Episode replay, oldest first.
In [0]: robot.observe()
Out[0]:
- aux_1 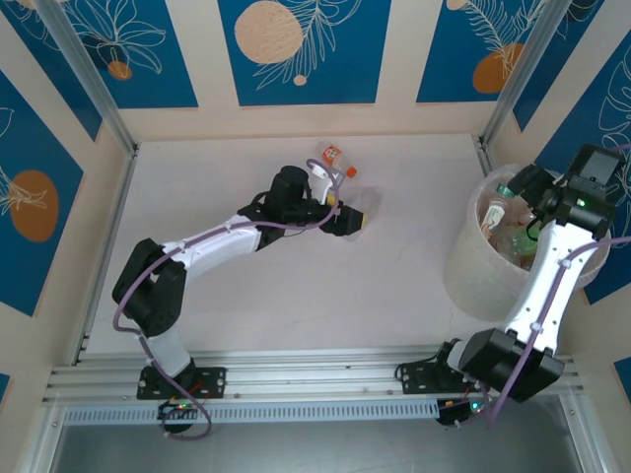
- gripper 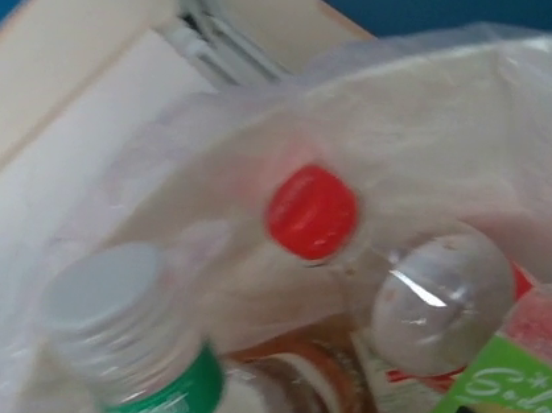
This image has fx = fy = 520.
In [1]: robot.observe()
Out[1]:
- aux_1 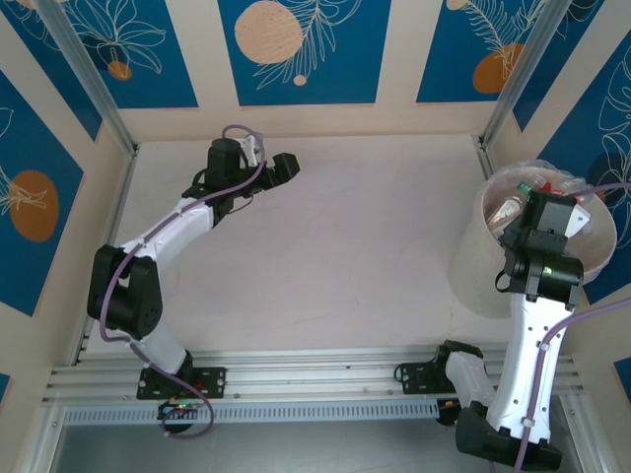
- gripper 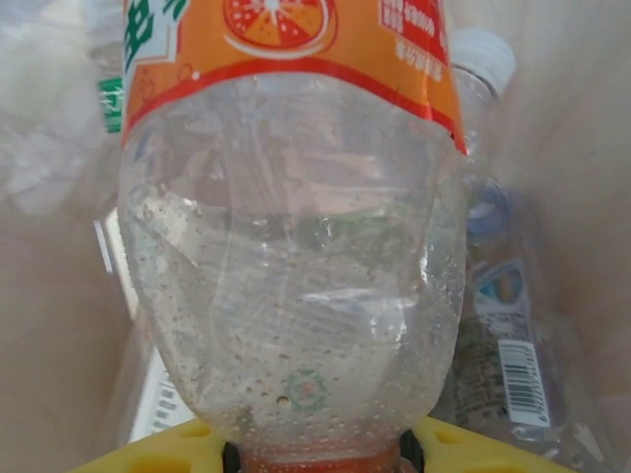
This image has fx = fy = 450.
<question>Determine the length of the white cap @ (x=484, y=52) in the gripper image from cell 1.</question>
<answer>About 31 mm, I think.</answer>
